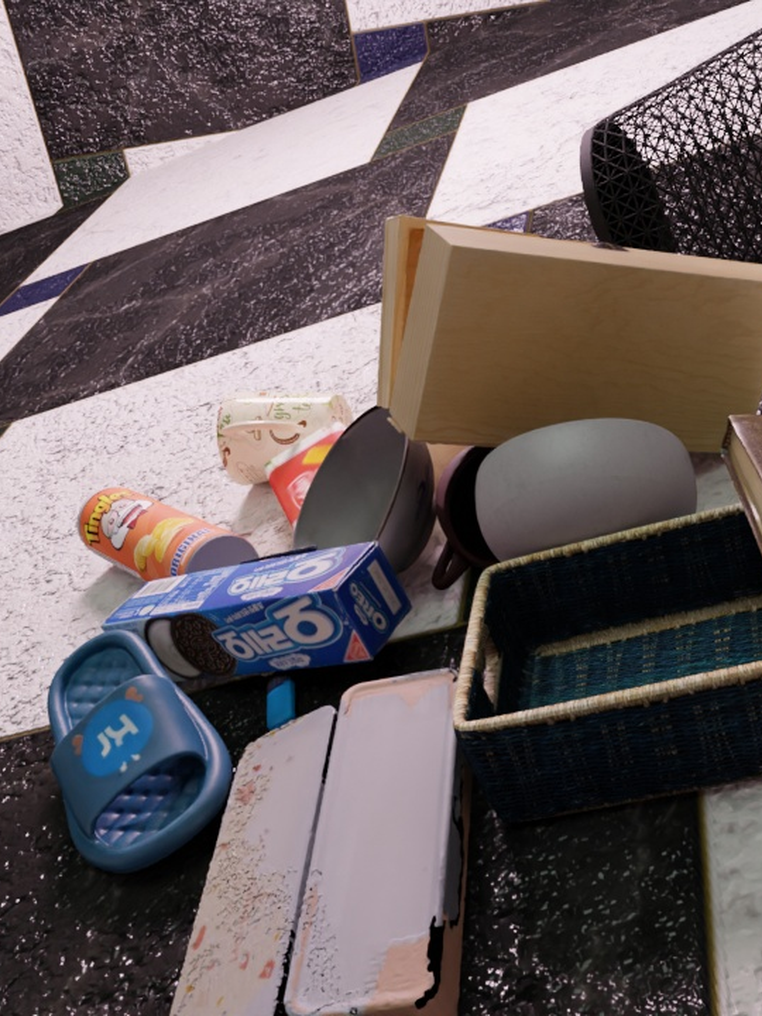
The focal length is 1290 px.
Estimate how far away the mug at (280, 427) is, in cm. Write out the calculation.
Edge pixels: (215, 421), (352, 419)
Actual span parallel to the image plane ≈ 11.5 cm
Span in pixels = √((352 − 215)² + (421 − 419)²) = 137 px
Distance from the camera = focal length × actual span / span in pixels = 1290 × 11.5 / 137 = 108.3 cm
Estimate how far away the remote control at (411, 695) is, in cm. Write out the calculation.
Edge pixels: (340, 715), (453, 693)
Actual span parallel to the image plane ≈ 6.7 cm
Span in pixels = √((453 − 340)² + (715 − 693)²) = 115 px
Distance from the camera = focal length × actual span / span in pixels = 1290 × 6.7 / 115 = 75.2 cm
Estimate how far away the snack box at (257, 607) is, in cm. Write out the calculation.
Edge pixels: (106, 629), (399, 580)
Actual span parallel to the image plane ≈ 19.7 cm
Span in pixels = √((399 − 106)² + (629 − 580)²) = 297 px
Distance from the camera = focal length × actual span / span in pixels = 1290 × 19.7 / 297 = 85.6 cm
